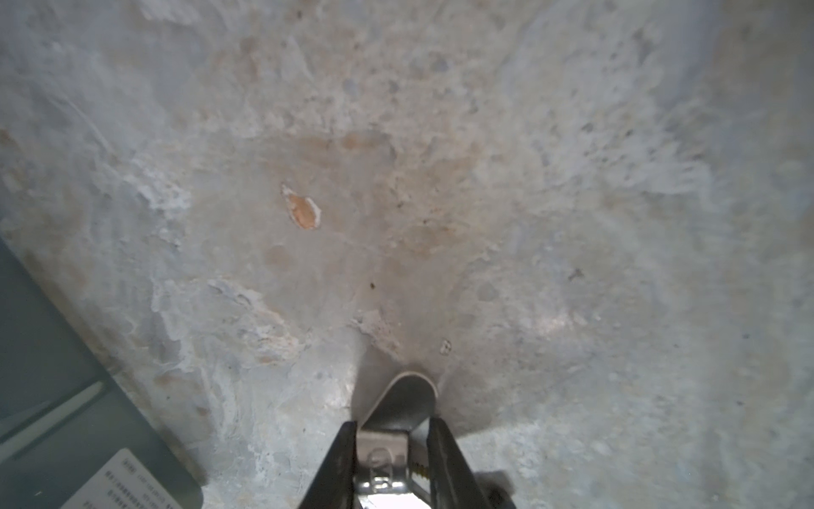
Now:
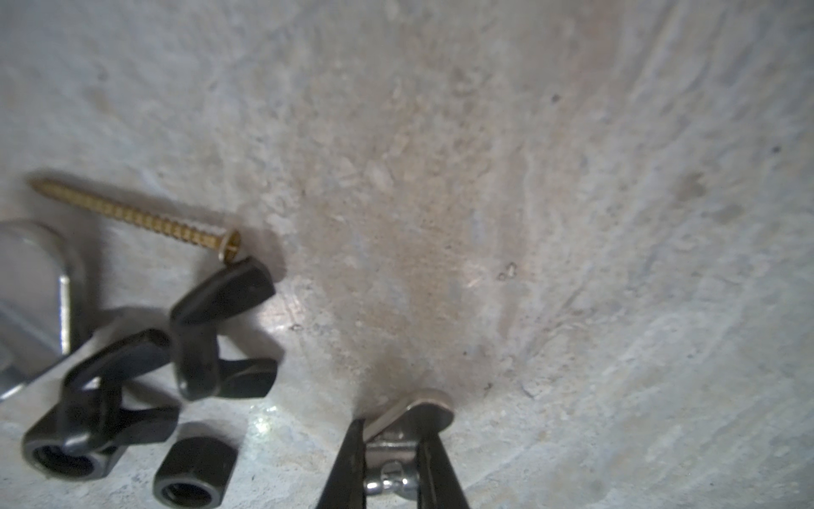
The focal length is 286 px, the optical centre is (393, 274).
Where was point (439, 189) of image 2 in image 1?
[645, 452]
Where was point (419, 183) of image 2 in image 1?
[630, 449]
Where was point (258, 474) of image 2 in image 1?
out of view
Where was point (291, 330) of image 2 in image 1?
out of view
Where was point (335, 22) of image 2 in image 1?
[575, 384]
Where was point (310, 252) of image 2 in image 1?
[545, 486]
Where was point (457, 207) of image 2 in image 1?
[661, 461]
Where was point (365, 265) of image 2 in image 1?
[585, 493]
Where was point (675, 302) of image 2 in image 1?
out of view
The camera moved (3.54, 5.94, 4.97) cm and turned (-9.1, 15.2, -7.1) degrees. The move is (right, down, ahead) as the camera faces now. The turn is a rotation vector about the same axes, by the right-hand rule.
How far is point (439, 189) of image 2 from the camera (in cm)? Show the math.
Same point in image 1: (645, 452)
Lens distortion: small, but non-square pixels can throw off triangulation
Depth ≈ 6.1 cm
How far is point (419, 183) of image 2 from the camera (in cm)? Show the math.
Same point in image 1: (630, 449)
Lens distortion: small, but non-square pixels can throw off triangulation
Depth ≈ 6.0 cm
